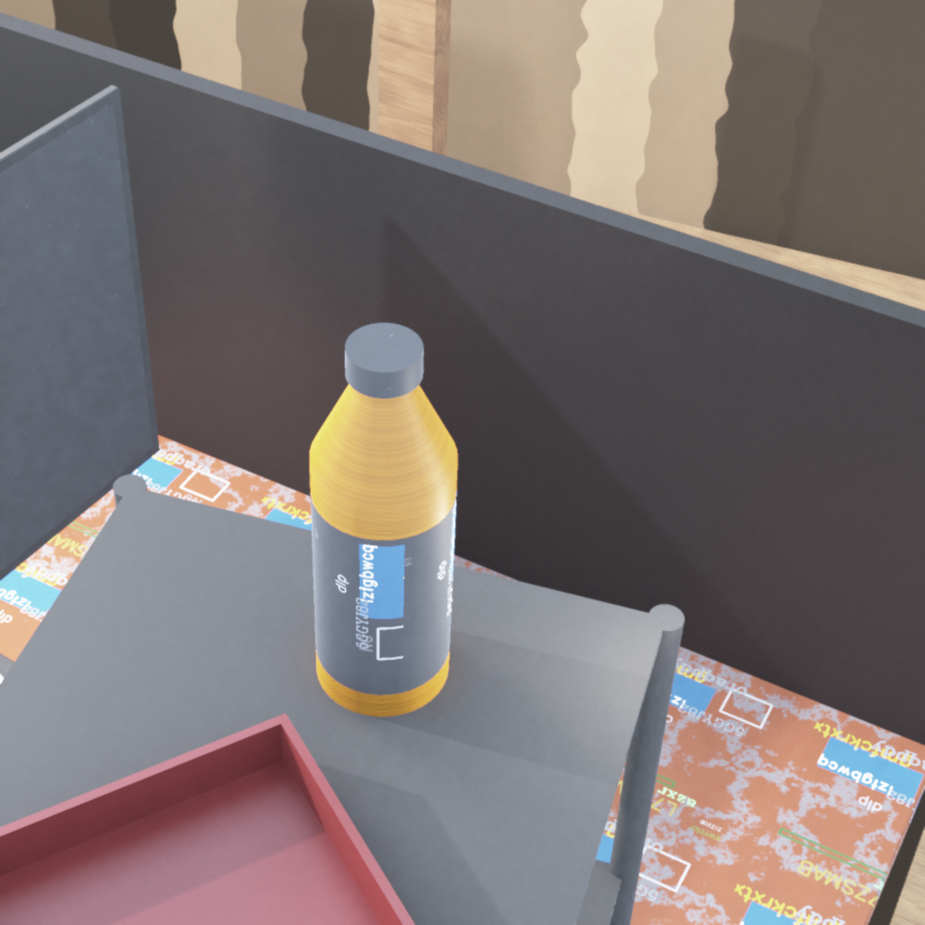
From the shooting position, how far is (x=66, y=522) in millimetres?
1535

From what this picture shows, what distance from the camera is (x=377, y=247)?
1507 millimetres

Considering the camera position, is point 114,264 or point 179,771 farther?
point 114,264

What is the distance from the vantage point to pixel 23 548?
58.93 inches

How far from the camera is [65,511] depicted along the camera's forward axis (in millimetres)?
1526

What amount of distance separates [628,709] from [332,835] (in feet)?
0.487

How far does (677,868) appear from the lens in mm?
1450

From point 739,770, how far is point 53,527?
24.78 inches

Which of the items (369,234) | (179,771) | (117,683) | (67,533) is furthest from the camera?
(67,533)

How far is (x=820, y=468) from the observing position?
141.9cm

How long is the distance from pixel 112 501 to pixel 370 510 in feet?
3.603

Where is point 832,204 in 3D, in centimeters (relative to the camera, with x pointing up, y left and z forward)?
(50.7, -72.7, 346.8)

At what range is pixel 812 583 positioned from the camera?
1.499 meters

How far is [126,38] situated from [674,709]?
2669 mm

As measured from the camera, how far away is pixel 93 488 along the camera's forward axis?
1.549m

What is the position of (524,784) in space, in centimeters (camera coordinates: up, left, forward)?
(-13.7, -2.7, 75.1)

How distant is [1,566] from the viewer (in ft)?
4.856

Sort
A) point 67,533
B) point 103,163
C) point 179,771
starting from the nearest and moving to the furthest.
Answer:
point 179,771 → point 103,163 → point 67,533

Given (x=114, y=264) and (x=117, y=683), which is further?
(x=114, y=264)

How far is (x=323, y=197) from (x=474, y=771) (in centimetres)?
83.8

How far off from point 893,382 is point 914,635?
257 millimetres

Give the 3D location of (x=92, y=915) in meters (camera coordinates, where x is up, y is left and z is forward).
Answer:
(-0.178, 0.146, 0.693)

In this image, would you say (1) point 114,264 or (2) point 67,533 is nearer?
(1) point 114,264
